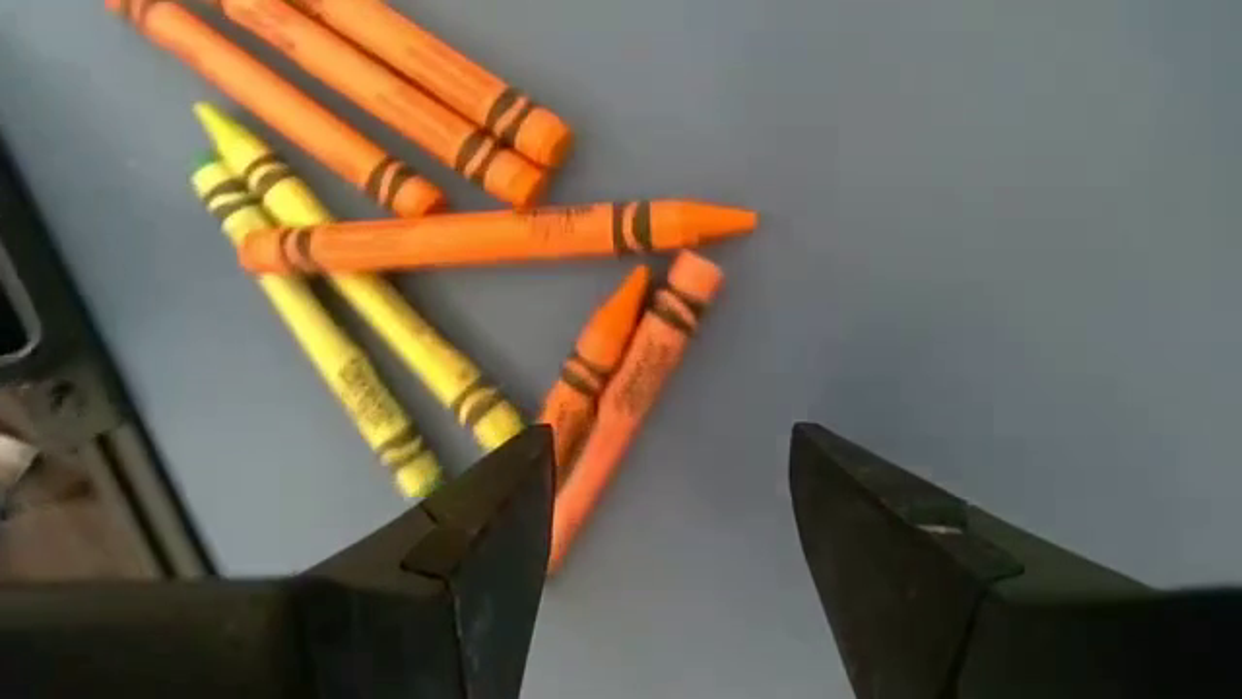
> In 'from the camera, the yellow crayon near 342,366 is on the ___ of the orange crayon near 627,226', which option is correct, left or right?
left
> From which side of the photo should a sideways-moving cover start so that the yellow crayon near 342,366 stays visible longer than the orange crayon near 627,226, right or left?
right
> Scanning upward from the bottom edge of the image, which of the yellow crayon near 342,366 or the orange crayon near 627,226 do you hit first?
the yellow crayon
